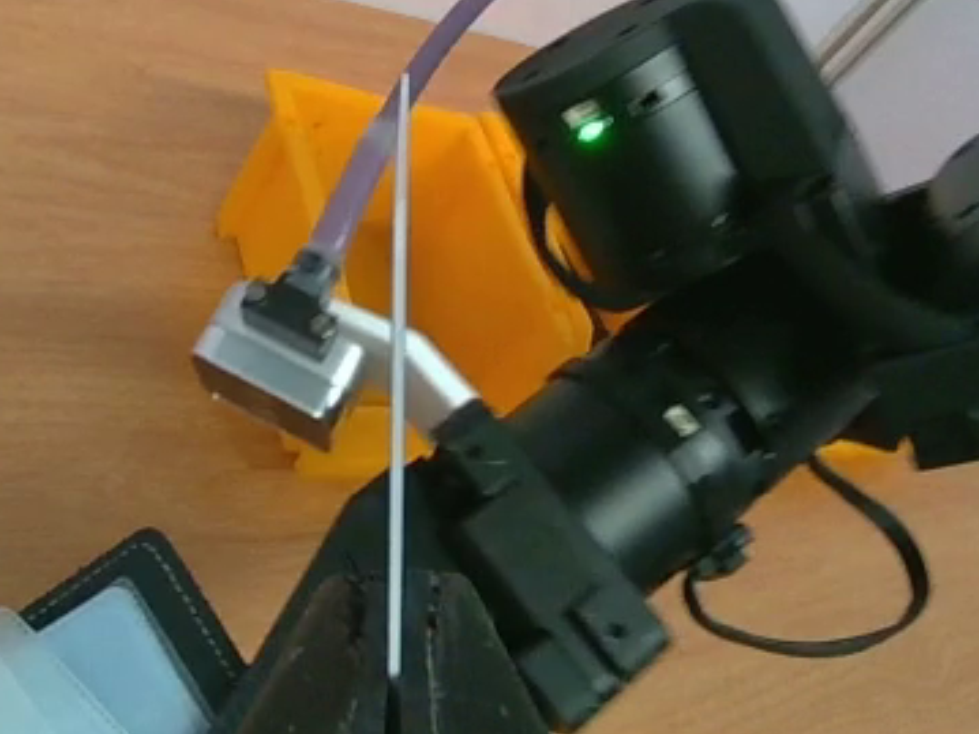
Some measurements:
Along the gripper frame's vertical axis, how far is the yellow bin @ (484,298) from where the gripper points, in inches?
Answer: 6.6 in down
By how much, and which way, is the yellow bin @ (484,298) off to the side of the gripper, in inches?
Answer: 1.6 in right
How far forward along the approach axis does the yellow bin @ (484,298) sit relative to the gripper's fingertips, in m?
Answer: 0.380 m
